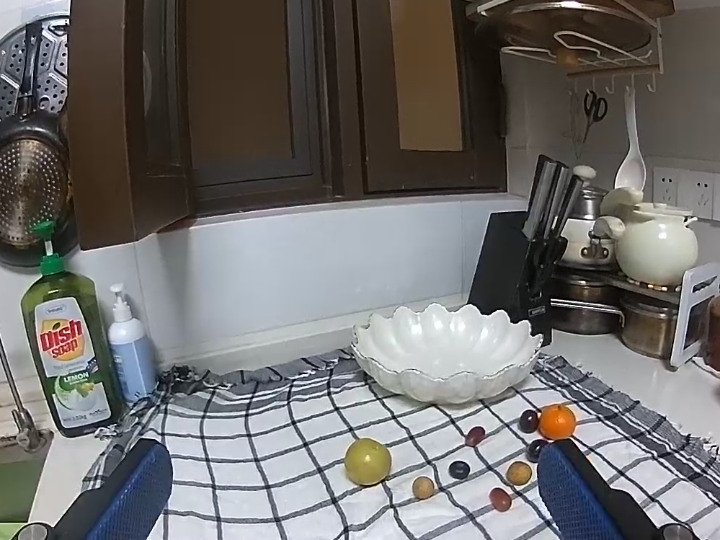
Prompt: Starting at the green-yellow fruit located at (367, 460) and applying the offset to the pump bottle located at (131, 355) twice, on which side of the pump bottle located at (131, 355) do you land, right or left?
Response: Left

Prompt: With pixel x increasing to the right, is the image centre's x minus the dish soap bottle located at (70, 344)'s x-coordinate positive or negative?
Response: Positive

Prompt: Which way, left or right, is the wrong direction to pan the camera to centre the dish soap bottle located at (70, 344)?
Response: Right

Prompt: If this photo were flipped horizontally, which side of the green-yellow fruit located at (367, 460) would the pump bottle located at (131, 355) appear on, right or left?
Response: Right

